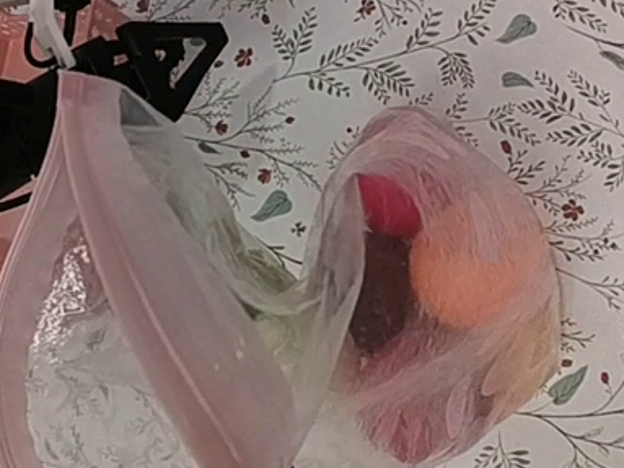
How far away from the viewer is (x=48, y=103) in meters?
0.298

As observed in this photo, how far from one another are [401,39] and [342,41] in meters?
0.046

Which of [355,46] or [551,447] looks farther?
[355,46]

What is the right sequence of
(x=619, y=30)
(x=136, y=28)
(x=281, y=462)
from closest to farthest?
(x=281, y=462) < (x=136, y=28) < (x=619, y=30)

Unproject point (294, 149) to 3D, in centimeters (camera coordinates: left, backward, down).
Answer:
(1.3, -41.7, -6.4)

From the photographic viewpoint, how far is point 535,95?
0.363 m

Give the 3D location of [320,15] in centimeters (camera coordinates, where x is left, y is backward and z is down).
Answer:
(-0.9, -41.5, -17.1)

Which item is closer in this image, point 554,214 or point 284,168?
point 554,214

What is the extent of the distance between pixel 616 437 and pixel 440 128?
0.823 ft

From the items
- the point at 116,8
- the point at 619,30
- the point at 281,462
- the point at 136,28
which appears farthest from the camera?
the point at 116,8

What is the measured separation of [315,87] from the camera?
0.414 metres

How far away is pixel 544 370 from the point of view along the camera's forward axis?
1.119ft

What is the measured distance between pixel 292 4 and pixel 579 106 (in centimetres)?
23.7

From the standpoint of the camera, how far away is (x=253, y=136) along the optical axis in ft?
1.403

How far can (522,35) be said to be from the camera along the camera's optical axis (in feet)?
1.202

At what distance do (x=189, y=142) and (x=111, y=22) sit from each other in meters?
0.121

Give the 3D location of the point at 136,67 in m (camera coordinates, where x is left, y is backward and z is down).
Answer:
(0.102, -0.302, -0.096)

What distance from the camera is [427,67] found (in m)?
0.388

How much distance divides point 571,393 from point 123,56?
0.367 meters

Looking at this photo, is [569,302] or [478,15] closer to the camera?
[569,302]

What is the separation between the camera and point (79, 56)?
0.968 ft

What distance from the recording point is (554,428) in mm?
350

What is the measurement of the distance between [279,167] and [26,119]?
0.634 feet
